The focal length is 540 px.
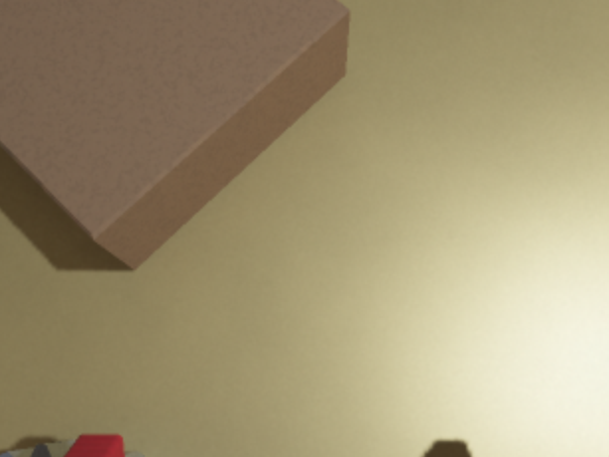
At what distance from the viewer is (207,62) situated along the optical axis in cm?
13.0

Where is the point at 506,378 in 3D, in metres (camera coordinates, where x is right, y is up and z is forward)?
(0.051, -0.038, 0.132)

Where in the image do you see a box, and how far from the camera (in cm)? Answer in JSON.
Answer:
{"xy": [98, 32], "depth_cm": 13.3}

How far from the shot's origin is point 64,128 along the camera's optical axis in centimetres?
12.5

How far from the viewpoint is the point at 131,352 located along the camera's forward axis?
13.7 cm

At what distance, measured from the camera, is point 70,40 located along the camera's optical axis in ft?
0.435

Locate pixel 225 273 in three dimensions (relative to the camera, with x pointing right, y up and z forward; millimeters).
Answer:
(-21, -12, 143)

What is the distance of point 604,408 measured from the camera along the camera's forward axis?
0.423 feet

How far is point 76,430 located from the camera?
132 mm

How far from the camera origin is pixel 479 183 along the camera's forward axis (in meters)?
0.149

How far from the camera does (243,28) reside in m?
0.132
